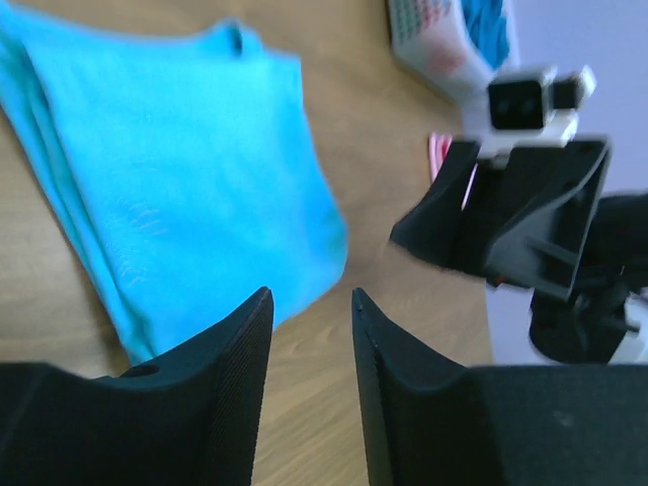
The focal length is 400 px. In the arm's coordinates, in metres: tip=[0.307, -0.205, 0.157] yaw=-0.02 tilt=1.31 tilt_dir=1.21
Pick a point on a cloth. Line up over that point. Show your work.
Cloth: at (169, 149)
Where the gripper would land: (154, 317)
Error right in the picture ≈ -0.006 m, ignoring height (the point only appears right of the landing spot because of the viewpoint)
Error up in the picture ≈ 0.099 m
Picture right, in the arm's axes = (cos(yaw), sin(yaw)) = (cos(-0.02), sin(-0.02)) = (1.000, -0.020)
Picture up, in the arm's axes = (-sin(yaw), cos(yaw)) = (0.020, 1.000)
Move = error right × picture right + error up × picture up = -0.006 × (1.000, -0.020) + 0.099 × (0.020, 1.000) = (-0.004, 0.099) m
New position = tip + move = (0.307, -0.205) + (-0.004, 0.099) = (0.303, -0.106) m
Distance to move = √((-0.004)² + 0.099²) = 0.099 m
Lined up before the move (within 0.02 m)? 0.099 ≥ 0.02, so no
